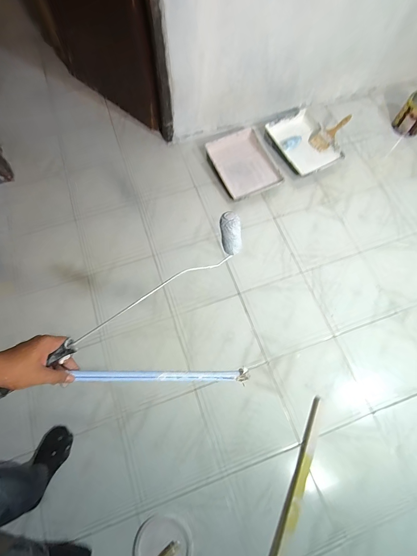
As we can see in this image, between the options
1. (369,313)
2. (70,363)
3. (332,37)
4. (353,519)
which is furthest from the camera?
(332,37)

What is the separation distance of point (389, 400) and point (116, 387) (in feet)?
3.588

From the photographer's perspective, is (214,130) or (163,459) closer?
(163,459)

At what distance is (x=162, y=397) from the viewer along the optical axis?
1093 millimetres

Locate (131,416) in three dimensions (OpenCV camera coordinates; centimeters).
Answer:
(-29.5, 52.9, 107.0)

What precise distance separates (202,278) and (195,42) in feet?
3.651

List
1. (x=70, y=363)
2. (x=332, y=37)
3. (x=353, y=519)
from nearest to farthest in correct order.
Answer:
(x=70, y=363) < (x=353, y=519) < (x=332, y=37)

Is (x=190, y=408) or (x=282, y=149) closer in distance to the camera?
(x=190, y=408)

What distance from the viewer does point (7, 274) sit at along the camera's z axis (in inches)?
53.72

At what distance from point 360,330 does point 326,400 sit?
0.368 meters

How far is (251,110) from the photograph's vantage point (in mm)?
1664

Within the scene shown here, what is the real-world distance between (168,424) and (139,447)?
12.5cm

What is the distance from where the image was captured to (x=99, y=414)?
1066mm

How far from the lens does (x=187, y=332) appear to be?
46.63 inches

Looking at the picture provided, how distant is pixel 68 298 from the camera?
125.1cm

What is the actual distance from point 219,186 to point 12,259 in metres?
1.113

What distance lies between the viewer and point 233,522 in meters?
0.954

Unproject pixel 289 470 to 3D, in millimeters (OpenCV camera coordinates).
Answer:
(287, 680, 985)

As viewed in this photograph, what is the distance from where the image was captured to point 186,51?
1334 mm

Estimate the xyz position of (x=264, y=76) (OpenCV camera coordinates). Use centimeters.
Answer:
(31.2, -112.1, 155.9)

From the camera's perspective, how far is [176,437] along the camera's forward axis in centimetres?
104.6

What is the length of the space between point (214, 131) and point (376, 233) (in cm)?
106.4

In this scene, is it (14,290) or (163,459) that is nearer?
(163,459)
